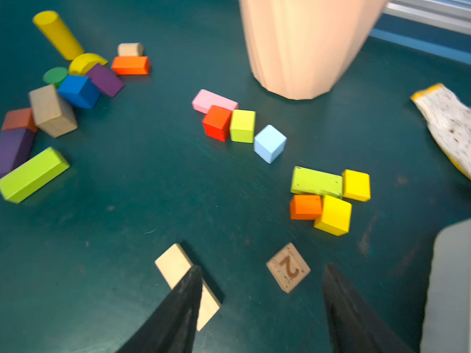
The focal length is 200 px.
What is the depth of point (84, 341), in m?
0.184
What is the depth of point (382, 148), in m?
0.295
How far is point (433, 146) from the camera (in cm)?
30.2
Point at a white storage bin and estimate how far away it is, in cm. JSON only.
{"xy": [452, 275], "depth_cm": 18.6}
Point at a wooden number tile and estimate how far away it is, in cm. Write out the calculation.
Position in the image: (288, 266)
Edges: (275, 279), (302, 256)
Apparent span = √((302 - 275)² + (279 - 256)²) = 35 px
Real span ≈ 3.3 cm
Distance from the camera = focal length · real span / apparent span = 200 · 3.3 / 35 = 18.9 cm
